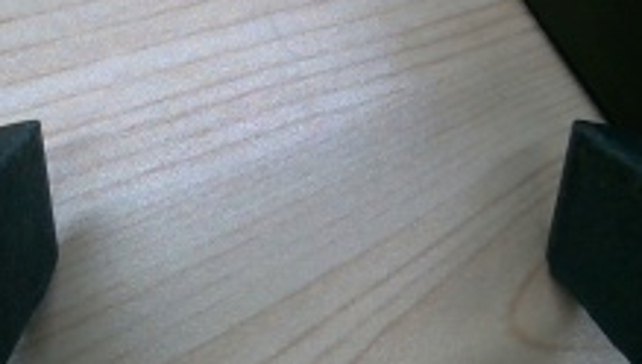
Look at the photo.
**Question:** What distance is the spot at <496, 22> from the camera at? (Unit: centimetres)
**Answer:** About 12 cm

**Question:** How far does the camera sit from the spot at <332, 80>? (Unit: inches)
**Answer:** About 5 in

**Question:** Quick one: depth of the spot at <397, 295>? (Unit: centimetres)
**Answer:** About 10 cm

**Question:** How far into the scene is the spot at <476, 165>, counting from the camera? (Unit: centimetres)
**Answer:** About 11 cm

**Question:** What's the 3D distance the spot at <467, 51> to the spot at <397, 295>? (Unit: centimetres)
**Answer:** About 5 cm

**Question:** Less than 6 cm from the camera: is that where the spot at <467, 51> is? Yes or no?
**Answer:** No

